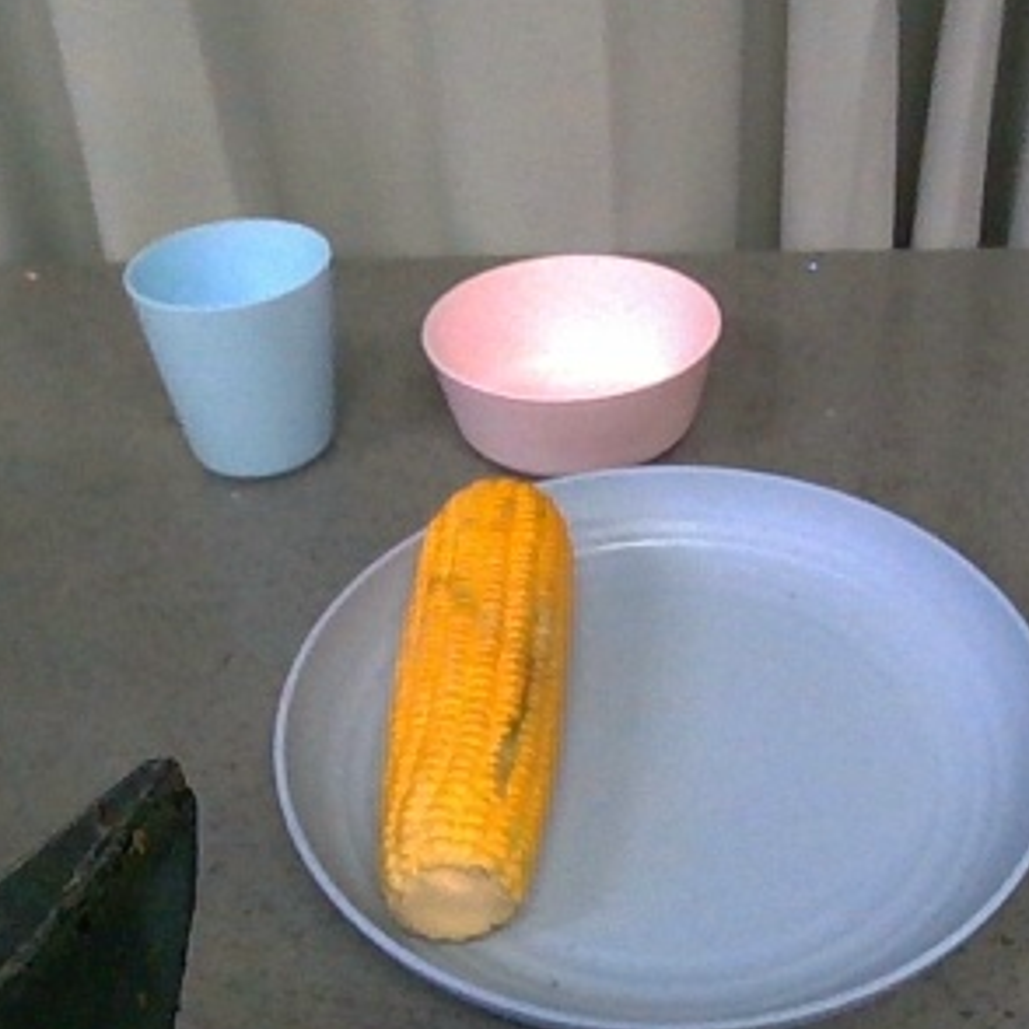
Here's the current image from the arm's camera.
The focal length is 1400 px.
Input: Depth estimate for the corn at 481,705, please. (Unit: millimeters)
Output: about 372 mm
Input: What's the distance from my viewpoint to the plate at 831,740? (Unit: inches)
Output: about 16.4 in
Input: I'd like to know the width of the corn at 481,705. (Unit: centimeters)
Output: about 4.6 cm
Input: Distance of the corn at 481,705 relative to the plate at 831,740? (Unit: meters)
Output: about 0.110 m
